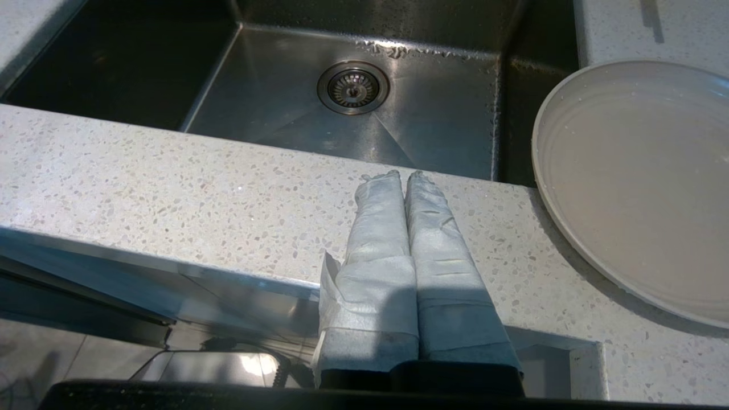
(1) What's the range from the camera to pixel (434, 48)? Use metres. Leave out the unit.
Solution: 0.620
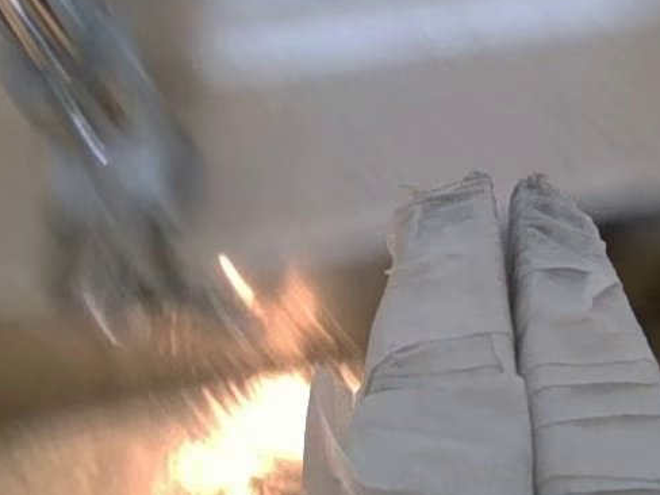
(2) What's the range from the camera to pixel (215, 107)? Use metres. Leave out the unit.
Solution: 0.421
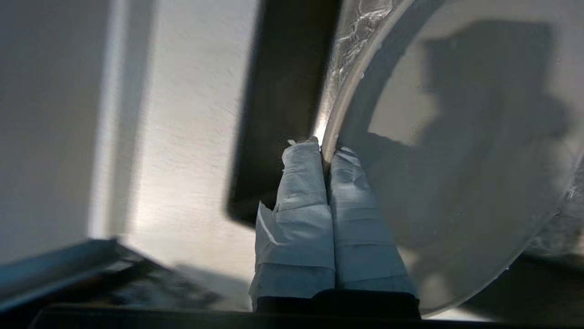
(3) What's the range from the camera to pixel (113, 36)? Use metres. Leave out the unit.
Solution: 0.365
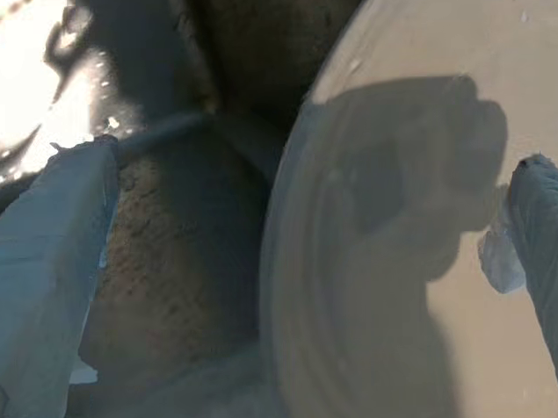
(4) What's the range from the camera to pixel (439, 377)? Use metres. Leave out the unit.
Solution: 0.178
